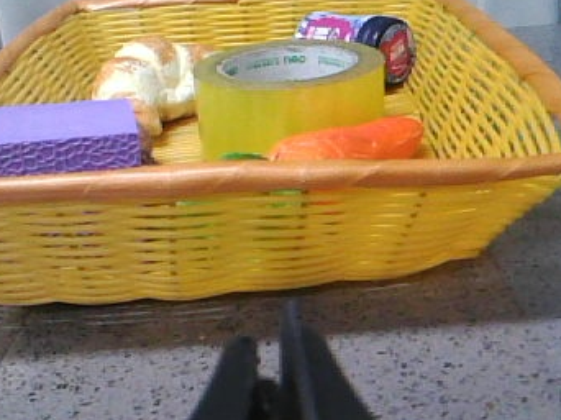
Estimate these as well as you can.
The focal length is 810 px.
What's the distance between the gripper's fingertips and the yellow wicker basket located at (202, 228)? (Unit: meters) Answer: 0.166 m
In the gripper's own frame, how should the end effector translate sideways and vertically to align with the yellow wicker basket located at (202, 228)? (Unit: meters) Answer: 0.024 m to the left, 0.046 m down
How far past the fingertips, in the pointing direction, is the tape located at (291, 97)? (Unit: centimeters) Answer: 30.6 cm
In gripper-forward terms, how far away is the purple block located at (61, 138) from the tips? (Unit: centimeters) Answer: 19.5 cm
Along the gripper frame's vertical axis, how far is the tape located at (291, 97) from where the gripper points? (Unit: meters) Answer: 0.039 m down
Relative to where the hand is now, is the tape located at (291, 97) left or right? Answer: right
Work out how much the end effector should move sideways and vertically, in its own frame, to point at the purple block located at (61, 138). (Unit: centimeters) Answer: 8.1 cm to the left, 2.5 cm down
